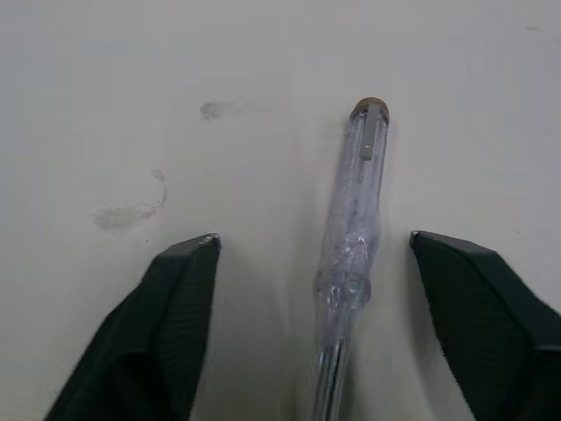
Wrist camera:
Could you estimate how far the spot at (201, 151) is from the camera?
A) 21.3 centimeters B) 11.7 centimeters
B

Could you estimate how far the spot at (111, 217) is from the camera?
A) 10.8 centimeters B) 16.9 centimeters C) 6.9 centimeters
A

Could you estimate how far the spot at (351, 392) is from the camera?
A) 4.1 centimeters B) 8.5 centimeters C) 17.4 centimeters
B

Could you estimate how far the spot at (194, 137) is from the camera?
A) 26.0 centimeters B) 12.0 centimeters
B

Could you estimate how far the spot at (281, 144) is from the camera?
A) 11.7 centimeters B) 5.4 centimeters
A

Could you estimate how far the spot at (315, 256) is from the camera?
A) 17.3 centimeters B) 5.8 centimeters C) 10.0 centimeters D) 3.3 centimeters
C

